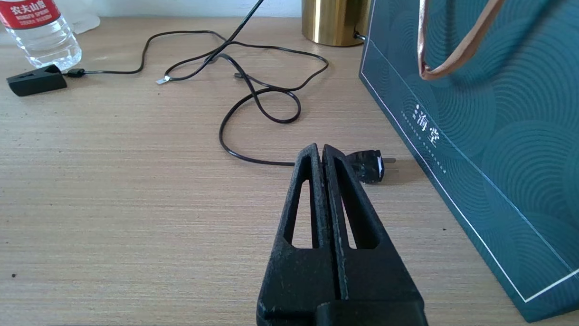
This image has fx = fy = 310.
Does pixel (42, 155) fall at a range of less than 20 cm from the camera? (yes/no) no
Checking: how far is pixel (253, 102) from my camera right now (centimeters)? 38.7 cm.
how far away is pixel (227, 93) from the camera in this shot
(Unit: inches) Maybe 15.8 in.
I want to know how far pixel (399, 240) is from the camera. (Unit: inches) Approximately 10.0 in.
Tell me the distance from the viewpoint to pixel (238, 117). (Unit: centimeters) Depth: 36.9 cm.
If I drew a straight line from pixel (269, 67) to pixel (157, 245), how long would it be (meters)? 0.290 m or so.
